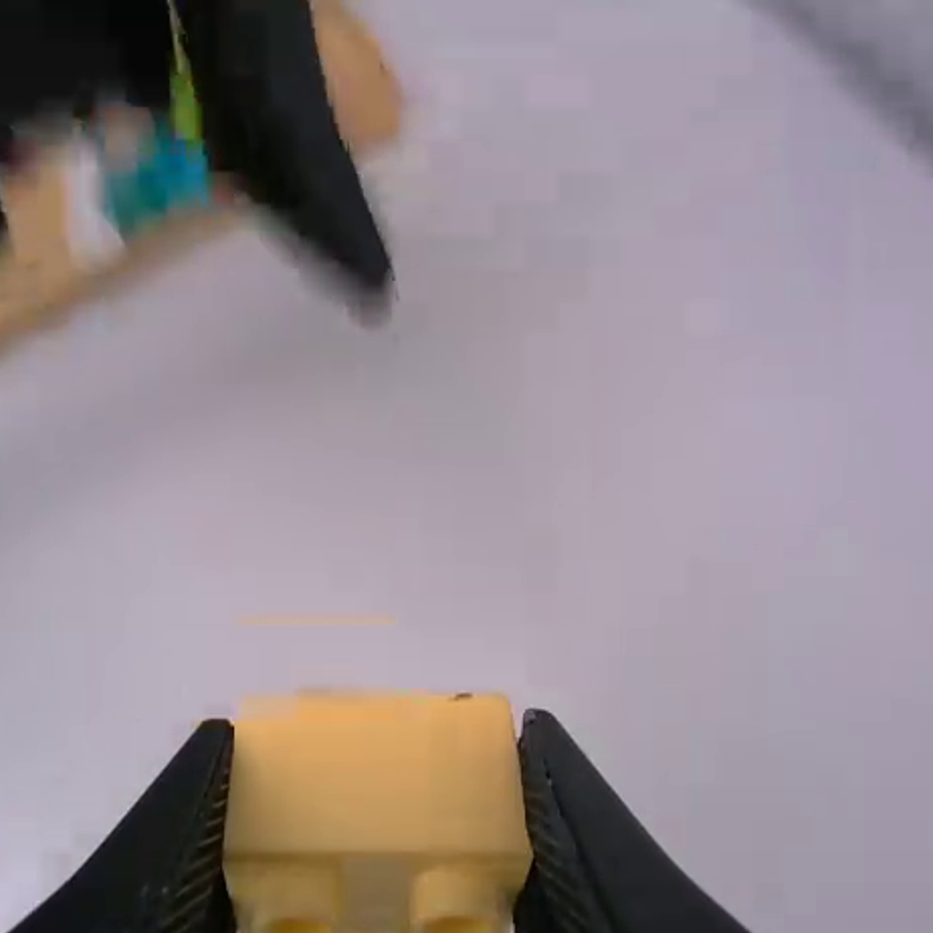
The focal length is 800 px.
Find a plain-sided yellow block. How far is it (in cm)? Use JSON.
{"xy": [374, 826], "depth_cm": 7.7}
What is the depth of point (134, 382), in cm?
45.6
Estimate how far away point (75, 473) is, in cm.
44.3
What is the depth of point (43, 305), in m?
0.488
